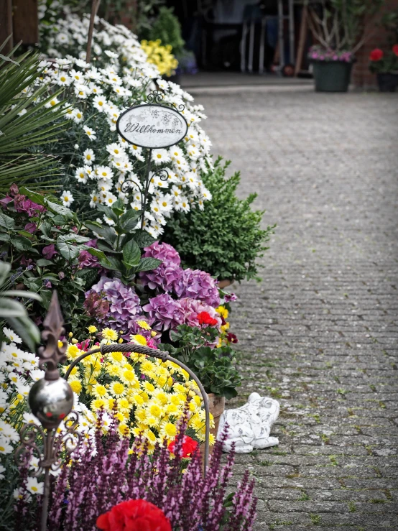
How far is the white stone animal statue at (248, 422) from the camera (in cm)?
350.6
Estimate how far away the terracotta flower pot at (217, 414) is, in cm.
323.6
